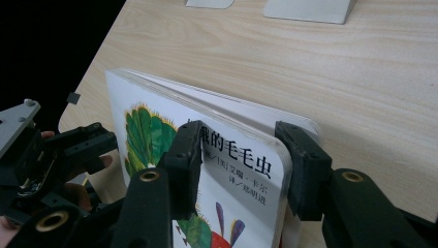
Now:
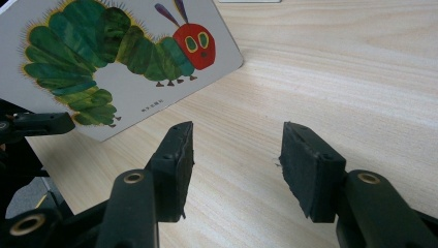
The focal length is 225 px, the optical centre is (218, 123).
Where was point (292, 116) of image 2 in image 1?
hidden
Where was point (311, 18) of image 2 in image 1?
[387, 51]
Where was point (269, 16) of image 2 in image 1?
[330, 42]
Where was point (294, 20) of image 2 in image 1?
[364, 51]
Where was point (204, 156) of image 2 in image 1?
hidden
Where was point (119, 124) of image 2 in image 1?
hidden
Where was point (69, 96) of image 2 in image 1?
moved
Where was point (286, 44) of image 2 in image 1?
[355, 84]
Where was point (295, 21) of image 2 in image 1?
[366, 53]
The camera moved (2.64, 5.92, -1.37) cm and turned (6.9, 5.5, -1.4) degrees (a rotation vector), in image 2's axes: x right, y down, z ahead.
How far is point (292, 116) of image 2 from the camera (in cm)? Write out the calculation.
Match in image 1: hidden, so can't triangulate
Depth ≈ 15.7 cm
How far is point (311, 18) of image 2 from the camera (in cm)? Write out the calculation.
Match in image 1: (387, 51)
Lens distortion: small
Corrected for the turn = (387, 51) rotated by (-6.9, -5.5, 1.4) degrees = (353, 87)
Shift in y = 87 − 18 = 69 px
Pixels from centre = 87 − 123 = -36 px
Depth = (focal length × move down − pixels from centre × move ahead) / shift = (225 × 5.92 − (-36) × (-1.37)) / 69 = (1332 − 49.32) / 69 = 1282.68 / 69 = 18.6 cm
